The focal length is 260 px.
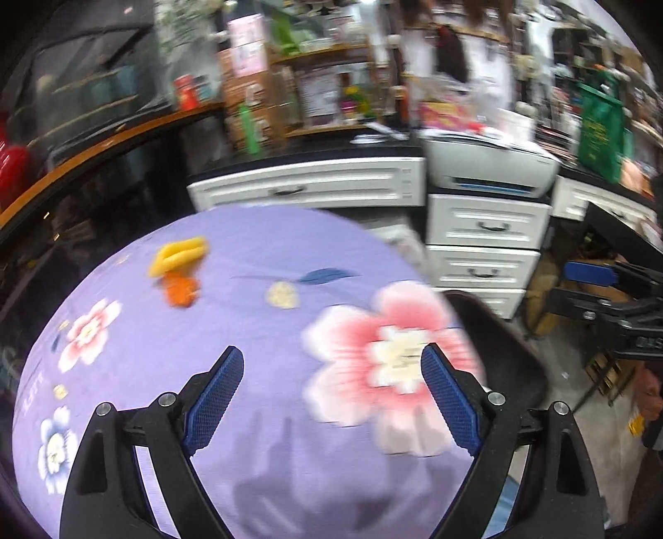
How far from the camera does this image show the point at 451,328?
0.204 metres

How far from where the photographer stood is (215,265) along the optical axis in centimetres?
32.7

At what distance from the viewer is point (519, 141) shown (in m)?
0.464

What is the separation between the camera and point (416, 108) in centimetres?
75.8

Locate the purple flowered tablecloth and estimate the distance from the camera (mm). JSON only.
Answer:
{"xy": [256, 331], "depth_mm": 230}

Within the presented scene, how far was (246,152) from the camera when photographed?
2.817 ft

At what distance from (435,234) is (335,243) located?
523 millimetres

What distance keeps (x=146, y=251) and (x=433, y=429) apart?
0.542 meters

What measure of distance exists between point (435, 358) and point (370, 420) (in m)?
0.089

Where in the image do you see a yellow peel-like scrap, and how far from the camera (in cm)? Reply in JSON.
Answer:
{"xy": [179, 253], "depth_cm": 28.6}

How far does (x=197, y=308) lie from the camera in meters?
0.266

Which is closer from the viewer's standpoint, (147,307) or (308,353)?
(308,353)

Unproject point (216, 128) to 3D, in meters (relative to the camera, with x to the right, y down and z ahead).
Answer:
(-0.570, -0.734, 0.996)

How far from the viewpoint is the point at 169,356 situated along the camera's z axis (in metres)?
0.215

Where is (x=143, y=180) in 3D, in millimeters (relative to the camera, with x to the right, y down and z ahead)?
(-1150, -592, 1146)

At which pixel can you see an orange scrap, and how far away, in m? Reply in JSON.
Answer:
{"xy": [180, 290], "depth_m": 0.270}

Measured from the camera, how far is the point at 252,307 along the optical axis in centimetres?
25.6

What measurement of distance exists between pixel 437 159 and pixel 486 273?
1.455 feet

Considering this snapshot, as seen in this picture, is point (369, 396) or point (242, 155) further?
point (242, 155)

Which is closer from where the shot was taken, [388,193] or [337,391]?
[337,391]
